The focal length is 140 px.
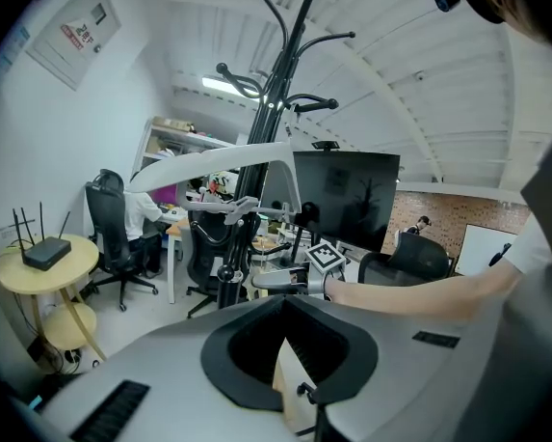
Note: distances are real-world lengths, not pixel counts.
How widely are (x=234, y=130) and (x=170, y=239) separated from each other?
2598 millimetres

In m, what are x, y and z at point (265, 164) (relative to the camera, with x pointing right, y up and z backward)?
(-0.023, 0.116, -0.286)

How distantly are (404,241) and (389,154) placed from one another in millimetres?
700

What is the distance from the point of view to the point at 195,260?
1.056 metres

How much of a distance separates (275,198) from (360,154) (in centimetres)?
87.4

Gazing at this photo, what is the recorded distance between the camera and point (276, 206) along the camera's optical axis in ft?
4.750

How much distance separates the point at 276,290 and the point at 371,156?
1.109m

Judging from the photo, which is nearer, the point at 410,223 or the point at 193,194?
the point at 193,194

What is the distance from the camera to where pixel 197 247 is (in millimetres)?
1051

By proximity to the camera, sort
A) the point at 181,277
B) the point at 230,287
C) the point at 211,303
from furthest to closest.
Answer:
the point at 181,277 → the point at 211,303 → the point at 230,287

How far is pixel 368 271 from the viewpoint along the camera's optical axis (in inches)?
21.13

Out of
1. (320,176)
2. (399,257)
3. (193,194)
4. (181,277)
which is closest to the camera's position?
(399,257)

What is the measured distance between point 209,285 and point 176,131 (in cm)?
205.3

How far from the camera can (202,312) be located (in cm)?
119.5

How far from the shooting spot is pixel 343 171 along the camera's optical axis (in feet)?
3.351

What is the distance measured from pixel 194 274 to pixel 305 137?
325.4 centimetres

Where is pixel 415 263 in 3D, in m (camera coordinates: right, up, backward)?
(0.607, -0.193, -0.466)

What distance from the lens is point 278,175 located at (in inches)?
56.58

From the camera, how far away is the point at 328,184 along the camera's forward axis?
1097 millimetres

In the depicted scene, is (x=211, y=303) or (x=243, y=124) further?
(x=243, y=124)

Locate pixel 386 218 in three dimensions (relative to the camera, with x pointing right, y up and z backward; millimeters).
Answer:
(738, 14, -819)

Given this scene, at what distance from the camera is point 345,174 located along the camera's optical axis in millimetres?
1012

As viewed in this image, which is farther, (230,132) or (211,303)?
(230,132)
